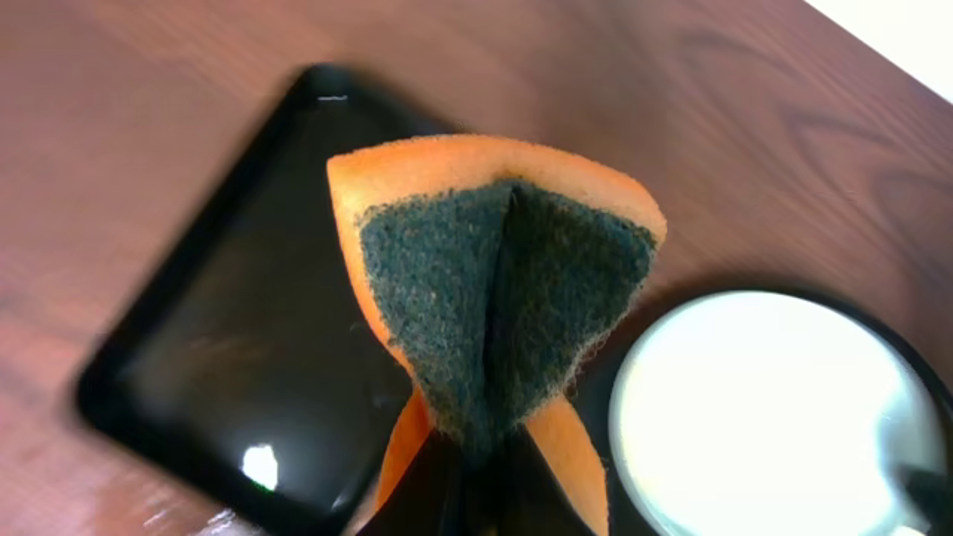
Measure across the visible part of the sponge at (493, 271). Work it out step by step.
Real span ~ 5.1 cm
Endpoints: (486, 457), (499, 139)
Span in the image = sqrt((499 - 486)**2 + (457 - 139)**2) = 318 px
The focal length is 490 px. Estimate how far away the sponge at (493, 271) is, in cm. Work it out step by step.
Depth = focal length * real span / span in the image = 490 * 5.1 / 318 = 7.9 cm
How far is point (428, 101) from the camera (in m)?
0.366
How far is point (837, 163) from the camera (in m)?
0.402
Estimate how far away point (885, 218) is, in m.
0.402
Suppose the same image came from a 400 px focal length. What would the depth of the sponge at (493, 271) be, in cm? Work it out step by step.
Depth = focal length * real span / span in the image = 400 * 5.1 / 318 = 6.4 cm
